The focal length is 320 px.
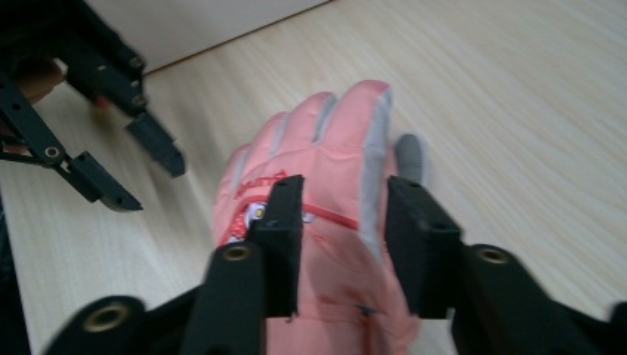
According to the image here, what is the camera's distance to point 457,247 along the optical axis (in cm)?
7.1

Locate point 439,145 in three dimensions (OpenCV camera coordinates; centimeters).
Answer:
(9.8, -2.4, 24.8)

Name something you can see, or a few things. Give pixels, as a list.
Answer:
- glove (333,170)

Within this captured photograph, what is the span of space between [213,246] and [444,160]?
177 millimetres

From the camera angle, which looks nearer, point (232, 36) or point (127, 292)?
point (127, 292)

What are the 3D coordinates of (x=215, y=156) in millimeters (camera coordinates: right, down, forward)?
(-75, -16, 245)

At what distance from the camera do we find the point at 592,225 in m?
0.22

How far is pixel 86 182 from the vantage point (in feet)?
0.54

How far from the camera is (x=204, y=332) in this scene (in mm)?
48

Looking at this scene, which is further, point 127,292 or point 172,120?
point 172,120

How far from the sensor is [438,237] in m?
0.07

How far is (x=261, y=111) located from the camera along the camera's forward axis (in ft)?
0.87

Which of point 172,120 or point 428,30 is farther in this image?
point 428,30

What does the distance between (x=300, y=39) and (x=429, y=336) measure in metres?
0.26

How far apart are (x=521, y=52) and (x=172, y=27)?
1.019 feet

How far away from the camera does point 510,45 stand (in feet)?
0.98

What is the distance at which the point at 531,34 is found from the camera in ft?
1.00

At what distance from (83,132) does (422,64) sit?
0.29 m
